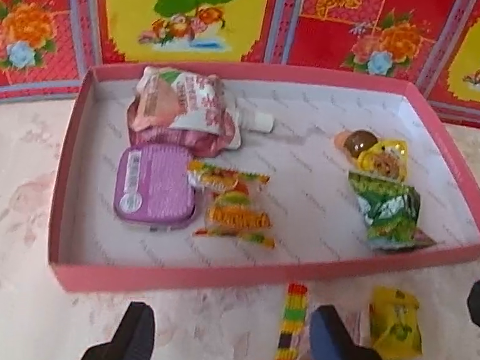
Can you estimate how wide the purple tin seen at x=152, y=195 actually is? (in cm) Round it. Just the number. 4
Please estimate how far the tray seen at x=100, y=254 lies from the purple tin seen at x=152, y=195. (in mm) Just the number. 46
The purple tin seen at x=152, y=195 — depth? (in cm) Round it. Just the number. 22
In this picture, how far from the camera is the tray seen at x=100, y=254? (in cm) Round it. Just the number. 21
